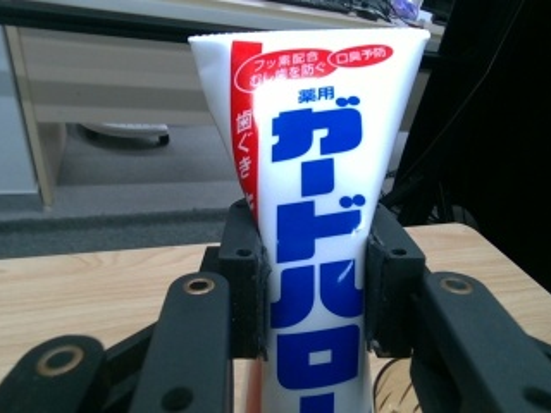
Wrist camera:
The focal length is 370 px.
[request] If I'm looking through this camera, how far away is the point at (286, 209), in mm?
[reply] The camera is 84 millimeters from the point at (286, 209).
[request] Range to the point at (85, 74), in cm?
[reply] The camera is 108.2 centimeters from the point at (85, 74).
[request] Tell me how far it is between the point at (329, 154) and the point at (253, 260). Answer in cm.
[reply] Somewhere around 2.9 centimeters.
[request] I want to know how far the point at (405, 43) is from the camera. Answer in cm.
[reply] The camera is 8.0 centimeters from the point at (405, 43).
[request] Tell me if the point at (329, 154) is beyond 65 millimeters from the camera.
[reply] yes
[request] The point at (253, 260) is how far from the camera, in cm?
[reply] The point at (253, 260) sits about 7.5 centimeters away.
